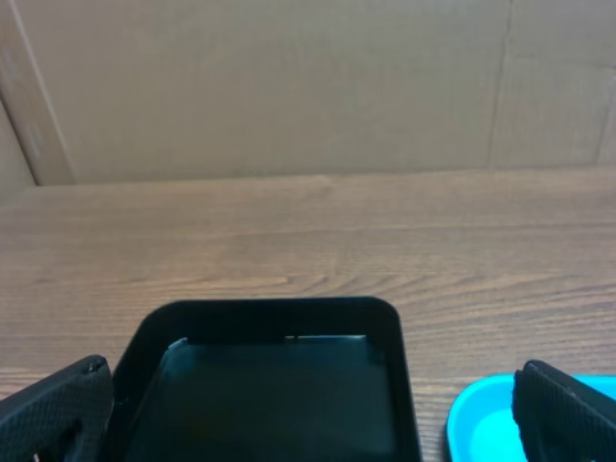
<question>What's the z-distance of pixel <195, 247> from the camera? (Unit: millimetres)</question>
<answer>468</answer>
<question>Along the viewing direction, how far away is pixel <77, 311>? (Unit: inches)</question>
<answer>15.3</answer>
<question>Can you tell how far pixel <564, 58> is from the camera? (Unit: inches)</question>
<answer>20.3</answer>
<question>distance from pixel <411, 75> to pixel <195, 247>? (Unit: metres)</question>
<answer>0.354</answer>
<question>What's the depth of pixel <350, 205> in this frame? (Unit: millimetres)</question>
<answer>521</answer>
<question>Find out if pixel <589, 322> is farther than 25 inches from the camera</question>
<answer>No.</answer>
